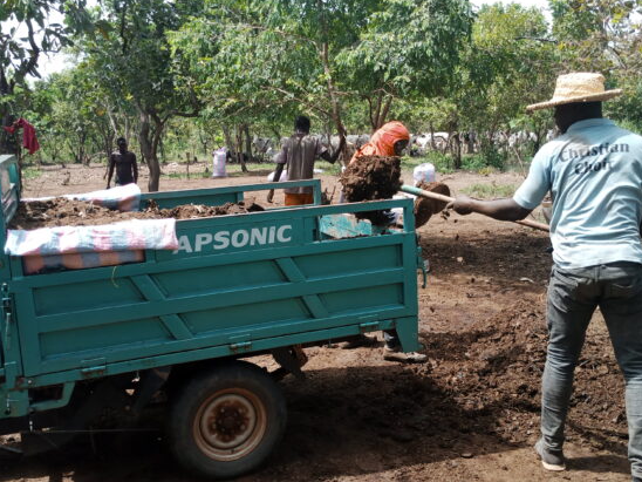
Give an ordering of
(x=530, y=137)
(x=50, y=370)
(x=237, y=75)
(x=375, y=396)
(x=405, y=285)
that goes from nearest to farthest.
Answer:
(x=50, y=370)
(x=405, y=285)
(x=375, y=396)
(x=237, y=75)
(x=530, y=137)

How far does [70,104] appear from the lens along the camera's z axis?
33894 mm

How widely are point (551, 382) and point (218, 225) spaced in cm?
201

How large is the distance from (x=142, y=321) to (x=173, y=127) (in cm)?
3251

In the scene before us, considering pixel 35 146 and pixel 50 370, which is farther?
pixel 35 146

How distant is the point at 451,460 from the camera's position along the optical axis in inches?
159

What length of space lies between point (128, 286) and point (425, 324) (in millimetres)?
3738

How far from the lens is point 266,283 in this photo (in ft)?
12.4

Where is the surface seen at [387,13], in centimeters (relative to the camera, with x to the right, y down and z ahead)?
(83, -285, 872)

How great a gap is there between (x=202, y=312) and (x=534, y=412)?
2.38 m

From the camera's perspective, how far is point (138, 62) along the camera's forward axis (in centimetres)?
1319

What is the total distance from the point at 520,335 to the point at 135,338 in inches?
126

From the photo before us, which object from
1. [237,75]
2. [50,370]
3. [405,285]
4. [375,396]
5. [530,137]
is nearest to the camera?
[50,370]

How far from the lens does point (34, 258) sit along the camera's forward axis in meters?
3.28

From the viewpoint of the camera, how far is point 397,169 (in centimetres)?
490

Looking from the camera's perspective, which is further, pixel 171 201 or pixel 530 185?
pixel 171 201

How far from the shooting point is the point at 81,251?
11.0 feet

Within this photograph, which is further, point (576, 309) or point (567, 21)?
point (567, 21)

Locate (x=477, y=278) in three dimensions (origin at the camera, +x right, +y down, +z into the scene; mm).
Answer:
(1917, 460, 8575)

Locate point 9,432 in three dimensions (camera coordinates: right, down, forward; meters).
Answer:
(-1.57, 0.96, 3.49)

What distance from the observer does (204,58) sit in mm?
9993

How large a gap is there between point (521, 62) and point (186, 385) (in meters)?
8.62

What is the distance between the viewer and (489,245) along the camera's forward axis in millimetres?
10647
